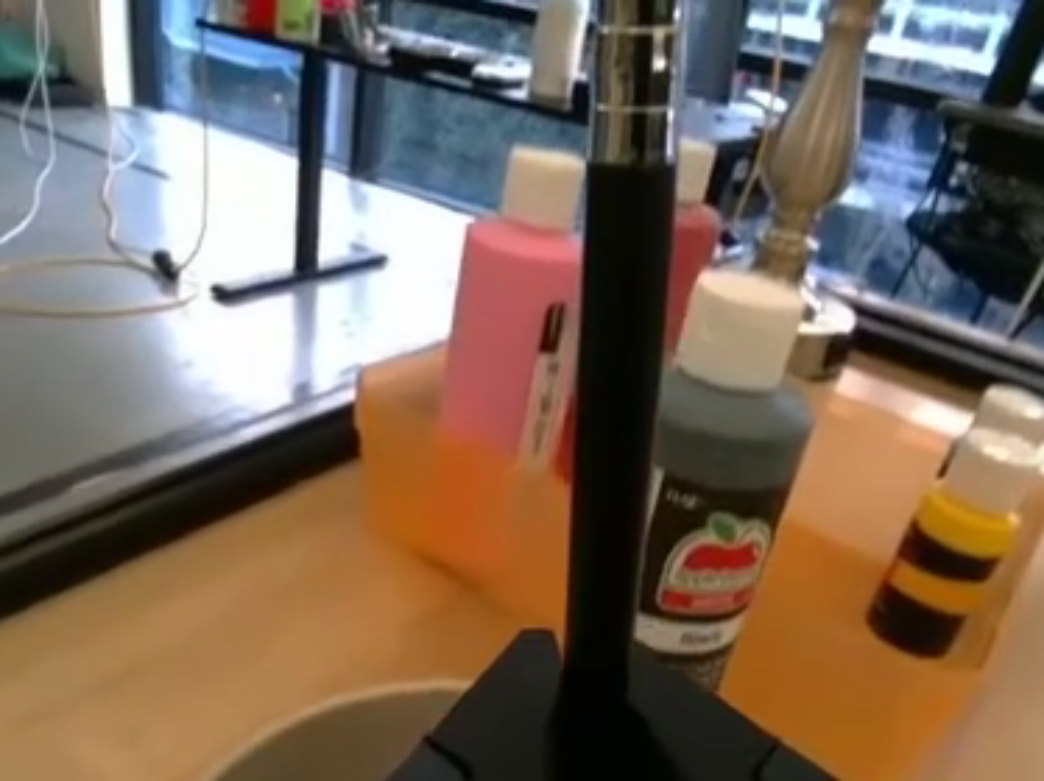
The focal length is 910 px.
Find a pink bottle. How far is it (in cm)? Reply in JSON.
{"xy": [520, 246], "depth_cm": 30.9}
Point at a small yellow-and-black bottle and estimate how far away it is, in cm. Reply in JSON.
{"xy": [961, 534], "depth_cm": 32.8}
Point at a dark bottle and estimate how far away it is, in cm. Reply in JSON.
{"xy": [732, 422], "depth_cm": 22.0}
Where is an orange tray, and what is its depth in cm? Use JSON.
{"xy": [861, 701], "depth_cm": 29.3}
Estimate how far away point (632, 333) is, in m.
0.073
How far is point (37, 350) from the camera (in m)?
2.382
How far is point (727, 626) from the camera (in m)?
0.251
